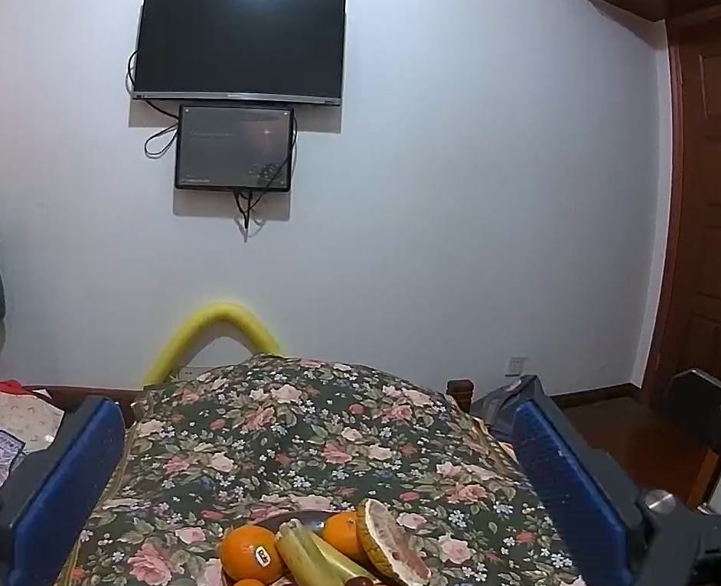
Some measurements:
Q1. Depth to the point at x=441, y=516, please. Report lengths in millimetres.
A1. 537

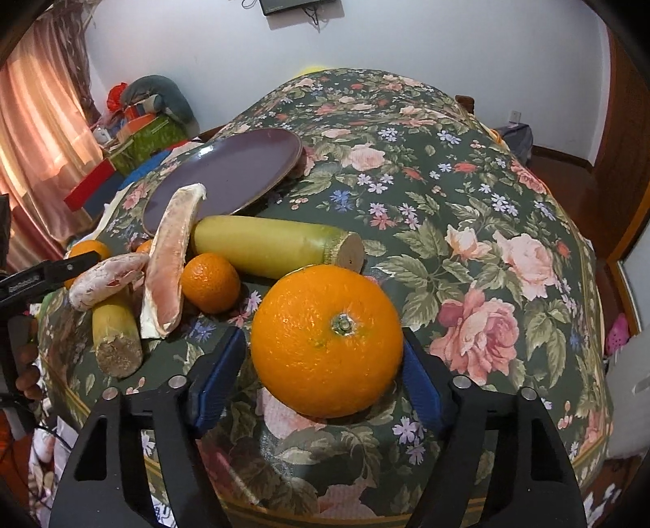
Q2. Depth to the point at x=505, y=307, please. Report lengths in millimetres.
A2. 121

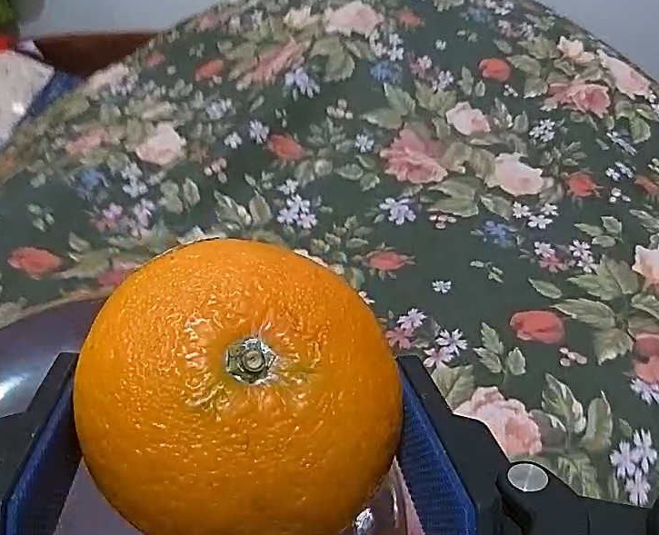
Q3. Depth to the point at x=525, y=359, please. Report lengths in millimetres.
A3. 229

